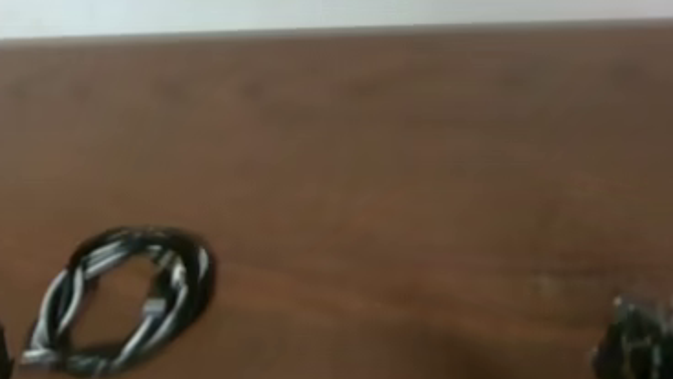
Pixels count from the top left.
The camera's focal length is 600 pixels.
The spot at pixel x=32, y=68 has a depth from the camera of 26.2 in.
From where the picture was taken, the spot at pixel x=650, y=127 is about 17.8 in away.
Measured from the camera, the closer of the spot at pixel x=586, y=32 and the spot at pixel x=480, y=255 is the spot at pixel x=480, y=255.
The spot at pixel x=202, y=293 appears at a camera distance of 15.5 in.
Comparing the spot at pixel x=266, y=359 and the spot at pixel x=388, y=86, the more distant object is the spot at pixel x=388, y=86.
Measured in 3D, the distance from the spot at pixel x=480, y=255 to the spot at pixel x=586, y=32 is 11.1 in.
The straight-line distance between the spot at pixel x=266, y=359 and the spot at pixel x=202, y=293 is 2.6 in.
